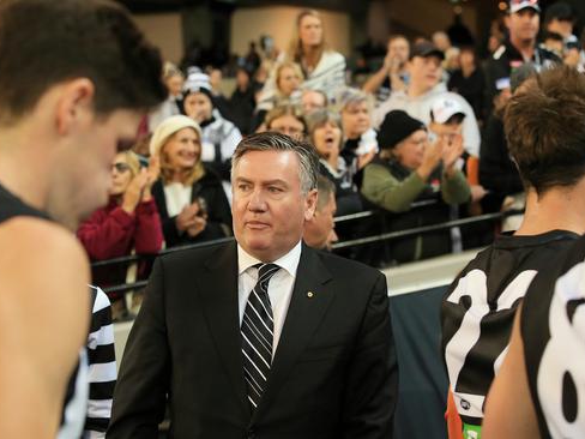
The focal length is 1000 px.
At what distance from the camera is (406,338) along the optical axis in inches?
195

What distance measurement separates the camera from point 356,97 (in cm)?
750

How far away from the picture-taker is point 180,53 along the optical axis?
2362cm

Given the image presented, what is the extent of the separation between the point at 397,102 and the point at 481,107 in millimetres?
2496

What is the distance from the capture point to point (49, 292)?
1506 millimetres

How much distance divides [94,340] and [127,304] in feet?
7.65

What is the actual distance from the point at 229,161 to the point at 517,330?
4456 mm

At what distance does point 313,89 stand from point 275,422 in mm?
5102

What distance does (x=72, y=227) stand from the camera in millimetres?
1764

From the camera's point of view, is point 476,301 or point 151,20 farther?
point 151,20

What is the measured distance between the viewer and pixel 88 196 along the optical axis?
175cm

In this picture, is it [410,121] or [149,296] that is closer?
[149,296]

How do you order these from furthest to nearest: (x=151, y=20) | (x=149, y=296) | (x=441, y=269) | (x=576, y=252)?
(x=151, y=20) → (x=441, y=269) → (x=149, y=296) → (x=576, y=252)

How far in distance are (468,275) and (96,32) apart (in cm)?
158

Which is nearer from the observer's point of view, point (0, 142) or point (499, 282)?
point (0, 142)

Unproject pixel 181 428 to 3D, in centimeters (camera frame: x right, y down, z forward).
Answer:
(-37, 69, 330)

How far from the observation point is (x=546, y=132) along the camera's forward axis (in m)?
2.72

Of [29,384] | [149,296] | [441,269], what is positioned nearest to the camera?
[29,384]

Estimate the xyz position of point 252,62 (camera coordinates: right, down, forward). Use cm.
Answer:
(-64, -250, 1602)

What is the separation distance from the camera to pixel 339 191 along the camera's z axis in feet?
20.6

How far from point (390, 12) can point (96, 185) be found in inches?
976

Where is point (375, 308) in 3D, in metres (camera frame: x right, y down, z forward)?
(0.29, 0.31, 3.47)

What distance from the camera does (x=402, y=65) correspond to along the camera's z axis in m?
10.1
